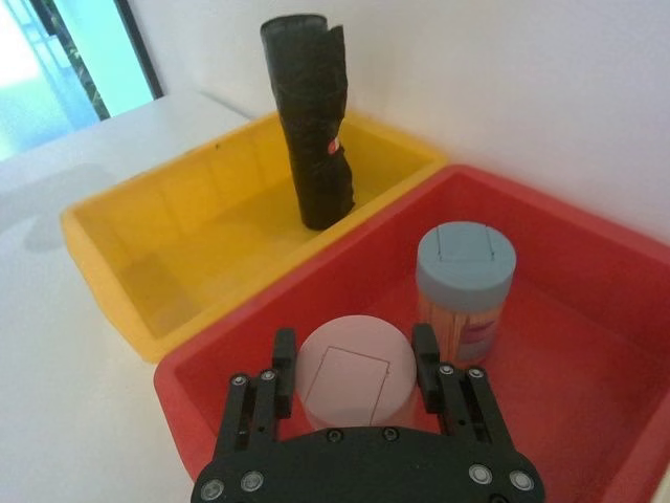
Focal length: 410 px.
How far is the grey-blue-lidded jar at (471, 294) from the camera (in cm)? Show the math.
Real span ≈ 4.5 cm
Edge pixels: (415, 280), (504, 302)
Apparent span = √((504 − 415)² + (302 − 280)²) = 92 px
Depth = focal length × real span / apparent span = 410 × 4.5 / 92 = 20.1 cm
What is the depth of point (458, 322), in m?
0.214
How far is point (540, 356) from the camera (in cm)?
25.0
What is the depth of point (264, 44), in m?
0.257
